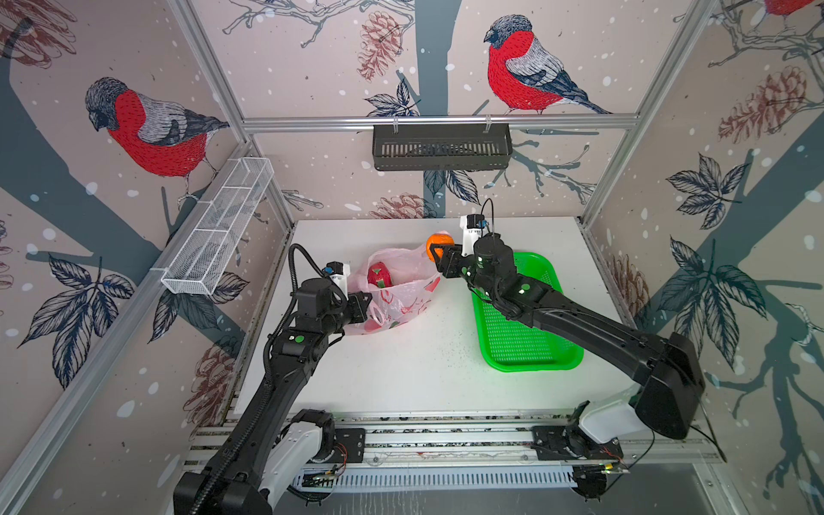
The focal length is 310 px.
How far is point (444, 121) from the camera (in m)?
0.992
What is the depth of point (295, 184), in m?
1.167
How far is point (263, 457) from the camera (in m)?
0.437
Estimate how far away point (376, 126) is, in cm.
93.8
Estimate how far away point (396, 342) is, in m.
0.917
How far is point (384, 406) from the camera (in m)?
0.808
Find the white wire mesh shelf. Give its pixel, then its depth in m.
(202, 259), 0.729 m
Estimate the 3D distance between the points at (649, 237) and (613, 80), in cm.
47.2
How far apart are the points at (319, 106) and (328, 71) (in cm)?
10.3
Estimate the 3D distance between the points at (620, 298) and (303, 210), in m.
1.215
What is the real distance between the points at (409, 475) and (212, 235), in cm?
74.4
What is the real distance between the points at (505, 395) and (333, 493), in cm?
46.3
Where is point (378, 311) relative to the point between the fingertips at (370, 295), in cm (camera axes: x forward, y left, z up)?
0.6, -2.0, -4.1
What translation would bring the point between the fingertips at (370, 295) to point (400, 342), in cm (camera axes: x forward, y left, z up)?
11.8, -6.9, -15.6
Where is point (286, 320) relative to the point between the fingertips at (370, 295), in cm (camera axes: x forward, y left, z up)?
-20.5, 12.8, -1.5
